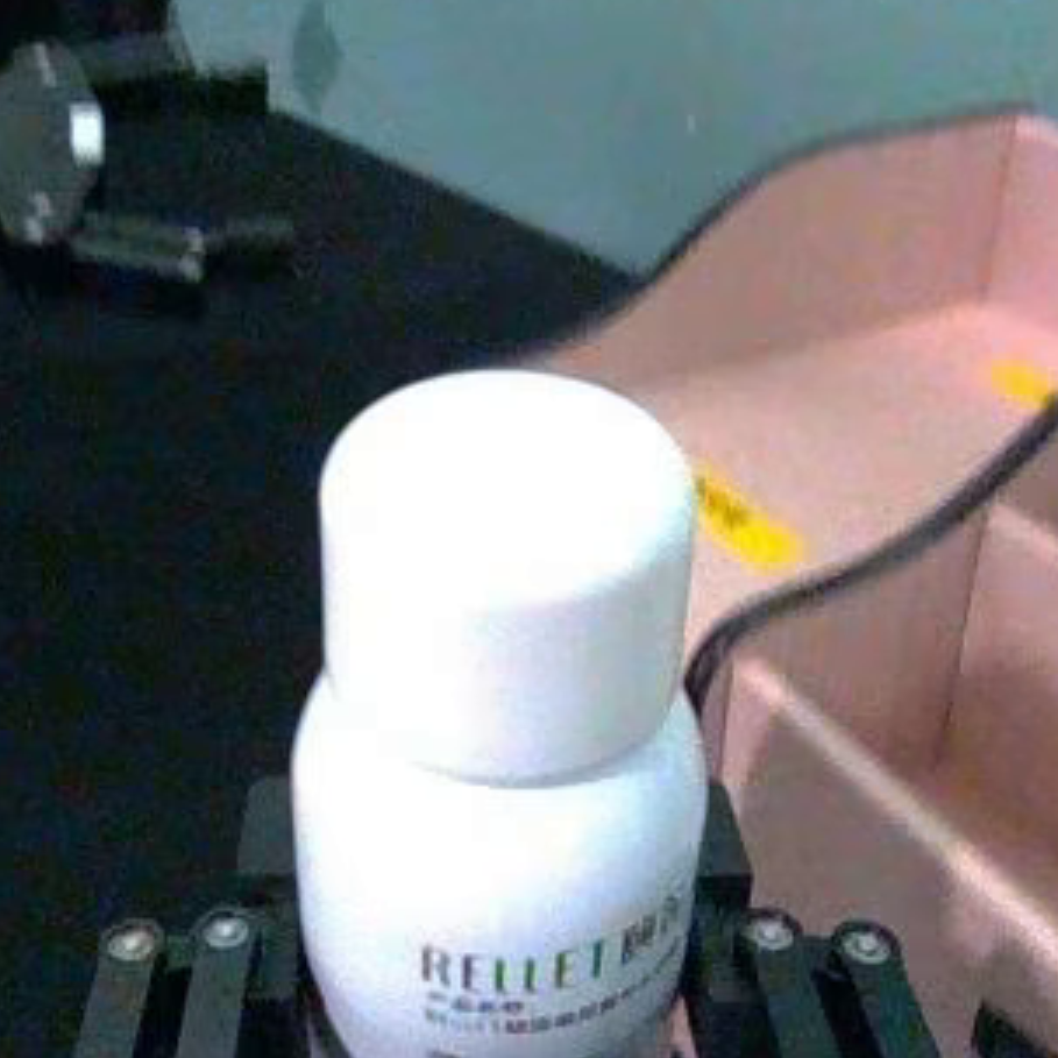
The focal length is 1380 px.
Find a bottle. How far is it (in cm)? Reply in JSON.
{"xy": [497, 752], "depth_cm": 11.3}
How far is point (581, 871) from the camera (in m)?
0.117
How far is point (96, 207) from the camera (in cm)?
38.2
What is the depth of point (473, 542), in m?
0.107
